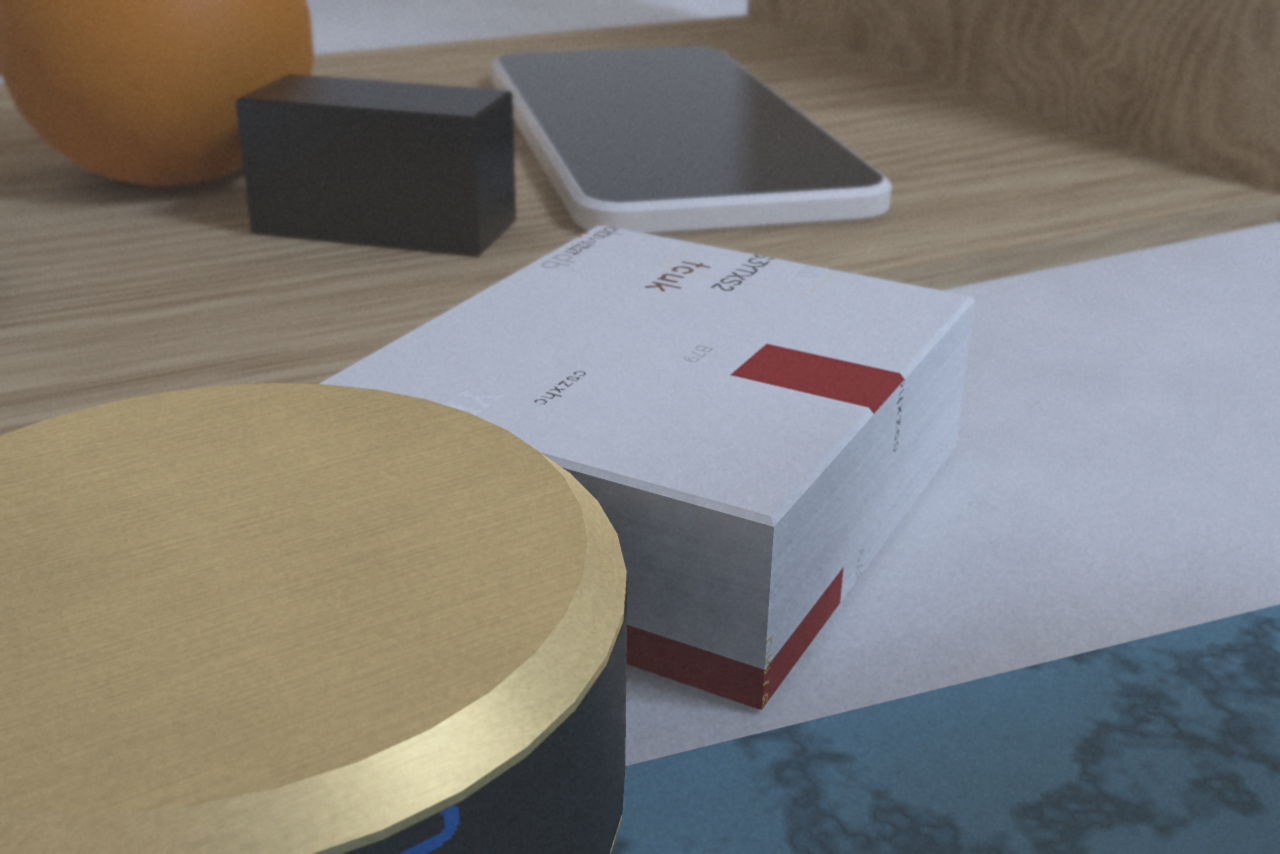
Prompt: Depth to the block @ (x=379, y=163), please. Round it.
Response: I'd estimate 29 centimetres.

Prompt: quick check: the phone @ (x=681, y=143) or the box @ (x=710, y=427) closer to cam?
Response: The box is in front.

Prompt: Distance, the spot at (x=812, y=829) to the block @ (x=379, y=163)? Round it.
Response: About 19 centimetres, straight-line.

Prompt: what is distance of the spot at (x=799, y=575) to the camera
Round it.
Response: That's 17 centimetres.

